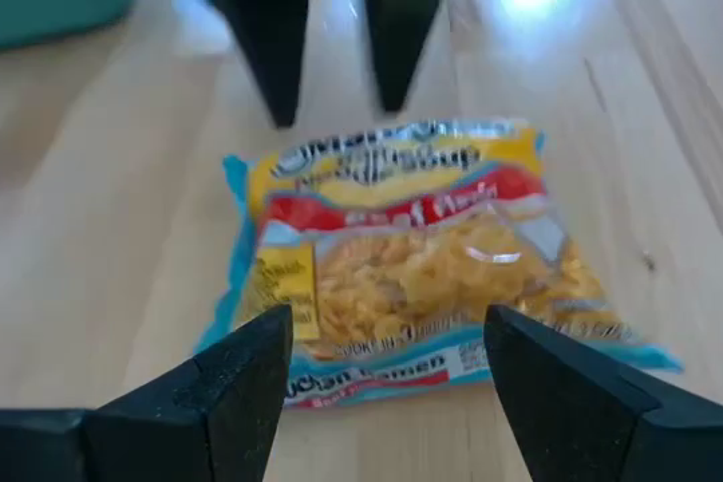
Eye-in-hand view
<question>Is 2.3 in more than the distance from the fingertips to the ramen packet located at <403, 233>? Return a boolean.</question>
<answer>True</answer>
